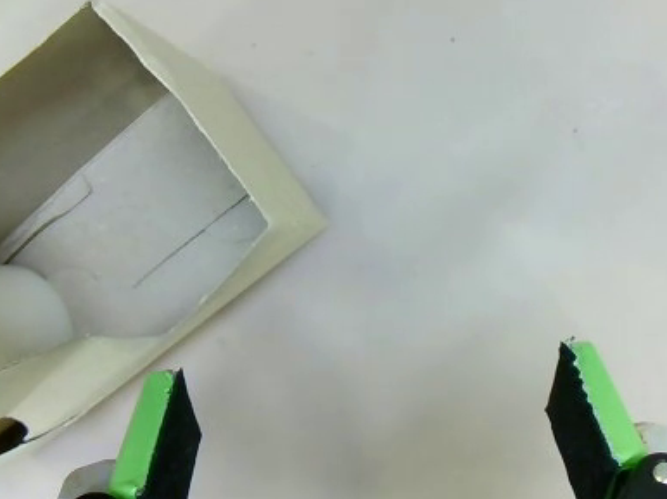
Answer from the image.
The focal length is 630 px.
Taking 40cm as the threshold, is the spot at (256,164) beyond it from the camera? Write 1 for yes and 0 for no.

0

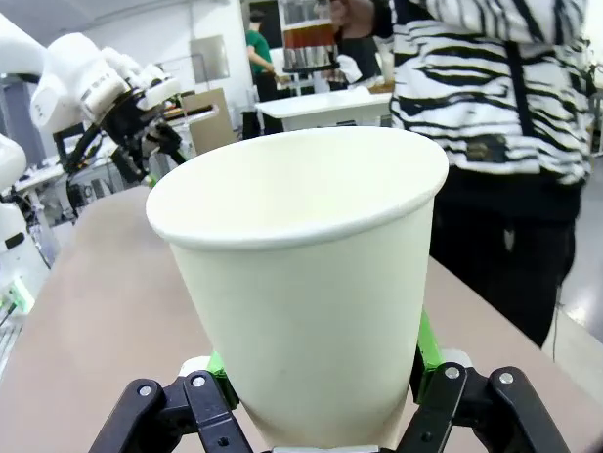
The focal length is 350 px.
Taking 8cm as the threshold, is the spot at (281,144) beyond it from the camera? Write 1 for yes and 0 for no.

1

